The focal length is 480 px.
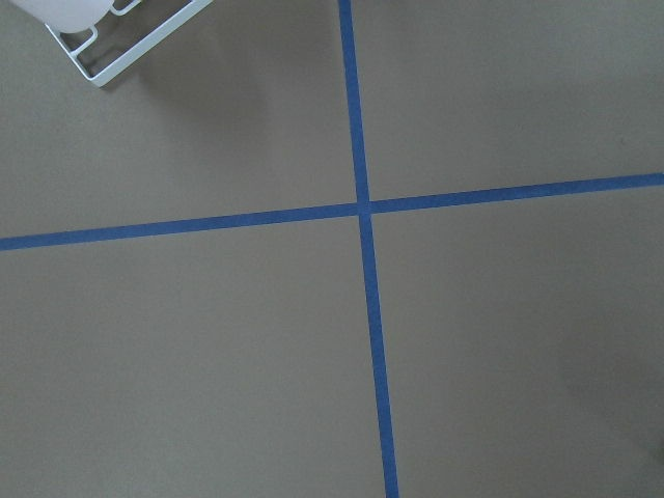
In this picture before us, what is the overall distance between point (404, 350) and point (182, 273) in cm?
18.5

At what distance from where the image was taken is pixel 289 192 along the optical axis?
0.383m

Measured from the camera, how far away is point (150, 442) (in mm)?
380

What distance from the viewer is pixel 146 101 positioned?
15.39 inches

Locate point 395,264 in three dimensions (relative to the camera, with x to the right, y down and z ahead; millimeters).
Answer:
(49, 10, 378)

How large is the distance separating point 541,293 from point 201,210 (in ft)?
0.897

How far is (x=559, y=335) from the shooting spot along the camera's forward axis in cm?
37.0

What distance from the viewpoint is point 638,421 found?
36.5 centimetres

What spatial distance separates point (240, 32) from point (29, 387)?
33.3cm

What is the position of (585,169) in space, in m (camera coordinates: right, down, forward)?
(0.197, -0.064, 0.374)

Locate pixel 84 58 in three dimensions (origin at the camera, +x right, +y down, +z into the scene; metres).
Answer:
(-0.203, -0.158, 0.393)

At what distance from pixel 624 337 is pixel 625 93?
0.621 feet

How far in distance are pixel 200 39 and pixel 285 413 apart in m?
0.306

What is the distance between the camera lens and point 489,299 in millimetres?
374

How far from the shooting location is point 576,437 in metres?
0.366

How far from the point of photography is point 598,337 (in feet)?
1.210

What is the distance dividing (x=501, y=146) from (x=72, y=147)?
34.5 centimetres

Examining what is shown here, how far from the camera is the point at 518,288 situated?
0.373 m
